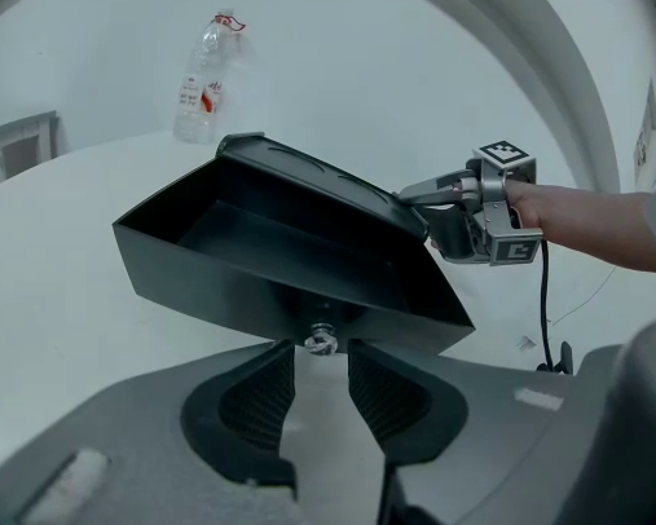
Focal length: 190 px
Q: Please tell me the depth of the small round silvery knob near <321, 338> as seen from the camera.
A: 0.100 m
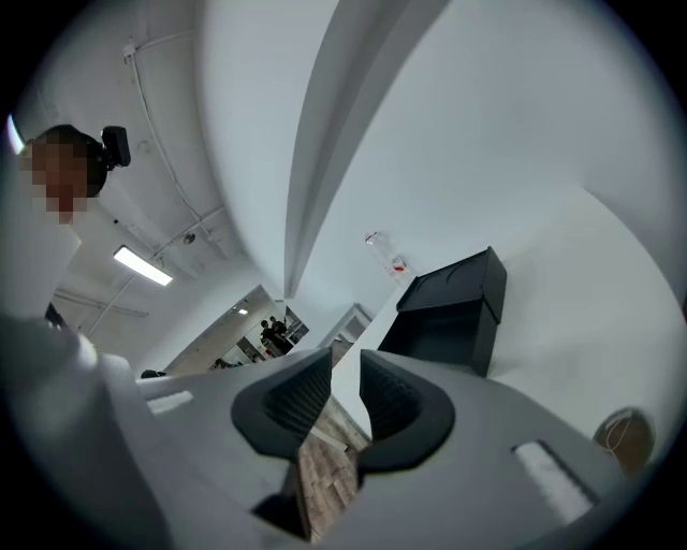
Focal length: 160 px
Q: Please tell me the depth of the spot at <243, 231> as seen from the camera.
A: 2.048 m
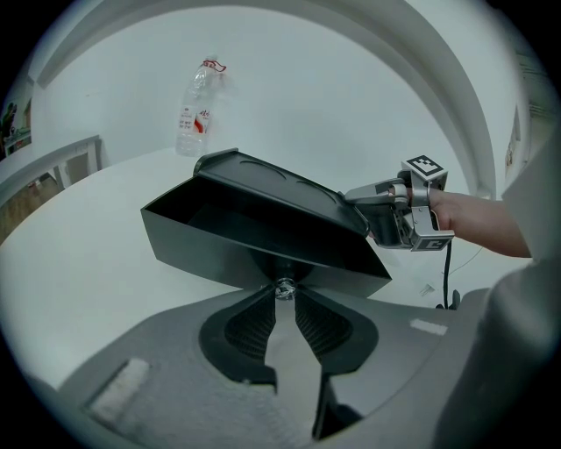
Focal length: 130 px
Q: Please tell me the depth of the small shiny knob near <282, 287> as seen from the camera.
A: 0.104 m
